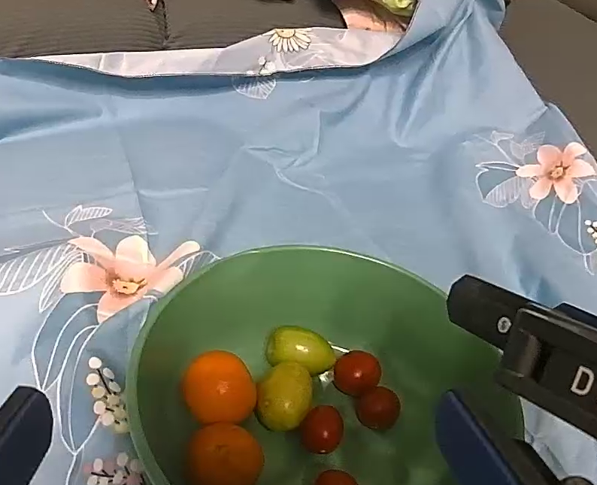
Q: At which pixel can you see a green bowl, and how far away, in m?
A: (326, 286), 0.306 m
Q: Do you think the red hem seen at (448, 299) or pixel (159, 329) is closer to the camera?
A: no red hem visible
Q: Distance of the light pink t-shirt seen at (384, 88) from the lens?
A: light pink t-shirt not found
